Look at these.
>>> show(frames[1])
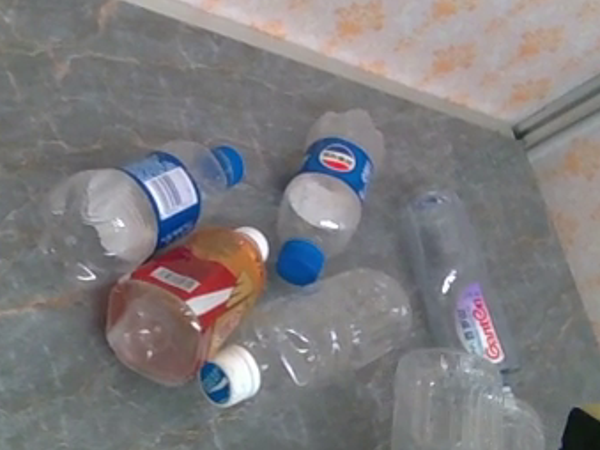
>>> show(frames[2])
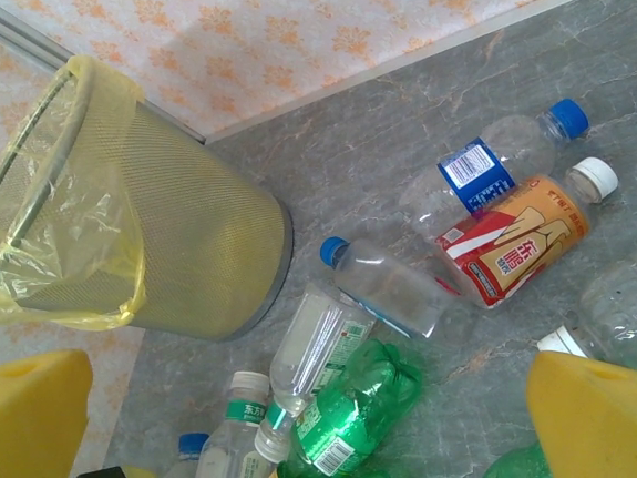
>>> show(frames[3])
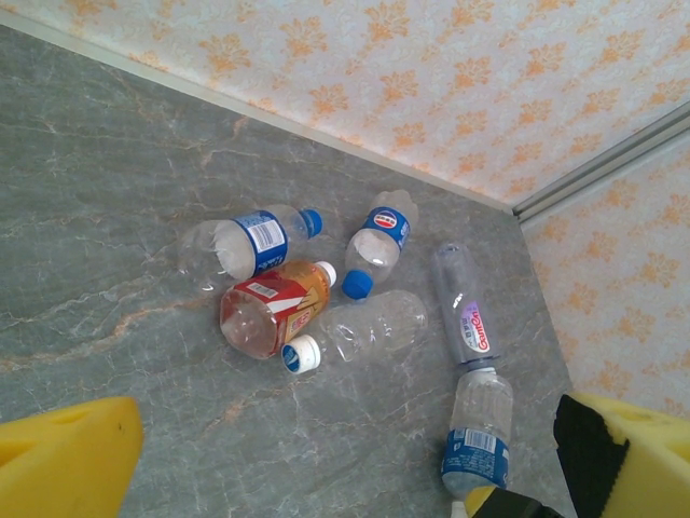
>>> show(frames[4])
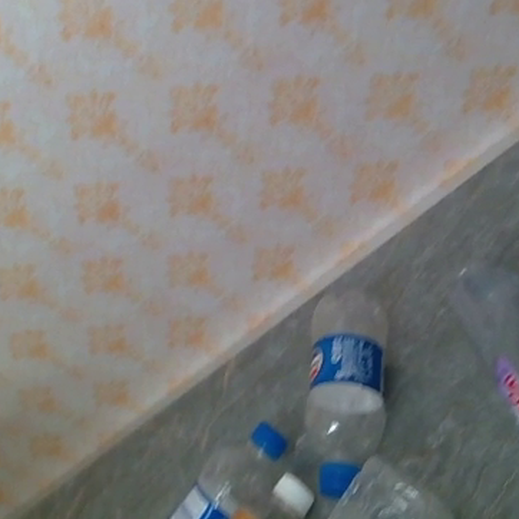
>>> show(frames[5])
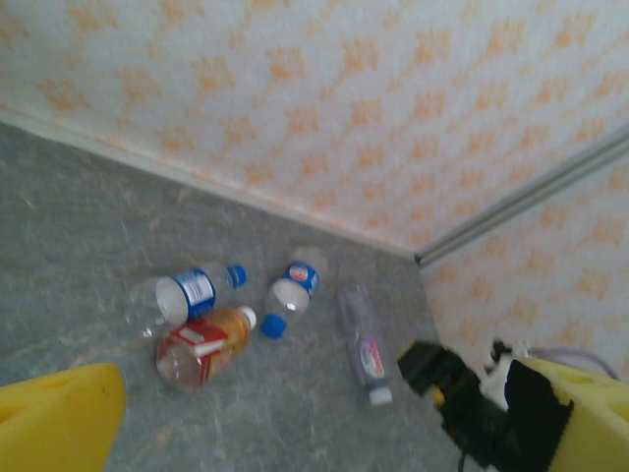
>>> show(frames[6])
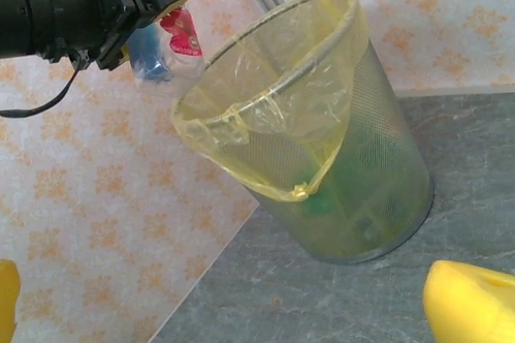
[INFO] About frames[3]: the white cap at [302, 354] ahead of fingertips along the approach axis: 0.22 meters
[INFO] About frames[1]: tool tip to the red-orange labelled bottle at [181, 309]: 0.27 meters
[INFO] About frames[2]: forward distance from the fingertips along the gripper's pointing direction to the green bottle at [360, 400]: 0.16 meters
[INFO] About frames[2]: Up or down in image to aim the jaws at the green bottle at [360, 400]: Down
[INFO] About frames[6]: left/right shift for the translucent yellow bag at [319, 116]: Right 0.09 meters
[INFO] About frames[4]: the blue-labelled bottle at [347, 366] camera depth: 0.43 meters
